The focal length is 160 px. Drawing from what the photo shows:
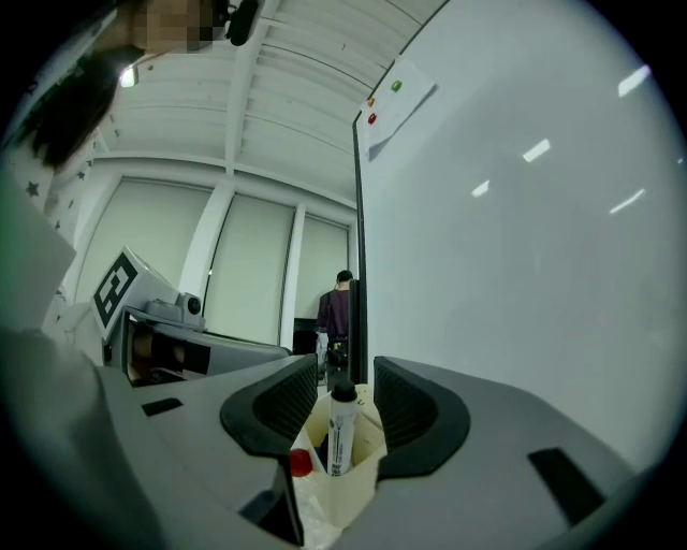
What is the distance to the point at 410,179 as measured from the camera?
6.89 inches

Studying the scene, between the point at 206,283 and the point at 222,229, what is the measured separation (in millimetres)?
588

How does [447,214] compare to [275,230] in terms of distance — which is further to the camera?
[275,230]

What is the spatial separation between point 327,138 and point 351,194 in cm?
73.2

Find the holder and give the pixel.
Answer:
(344, 489)

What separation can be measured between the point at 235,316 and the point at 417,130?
5.946 feet

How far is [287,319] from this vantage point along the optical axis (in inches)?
60.80

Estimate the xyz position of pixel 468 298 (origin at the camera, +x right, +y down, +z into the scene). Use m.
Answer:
(0.099, 0.020, 0.110)

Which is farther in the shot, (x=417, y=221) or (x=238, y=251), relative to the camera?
(x=238, y=251)

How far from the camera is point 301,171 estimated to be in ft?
5.533

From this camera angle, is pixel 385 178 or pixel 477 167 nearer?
pixel 477 167

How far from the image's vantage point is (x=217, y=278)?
137.4cm

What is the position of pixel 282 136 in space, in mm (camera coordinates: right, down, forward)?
(-635, -1397, 1317)

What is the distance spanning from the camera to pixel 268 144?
1.368 metres

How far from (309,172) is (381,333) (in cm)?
206.4

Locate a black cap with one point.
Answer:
[344, 391]

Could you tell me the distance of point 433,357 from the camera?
132mm

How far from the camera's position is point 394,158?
0.202m

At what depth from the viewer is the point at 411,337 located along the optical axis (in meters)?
0.157
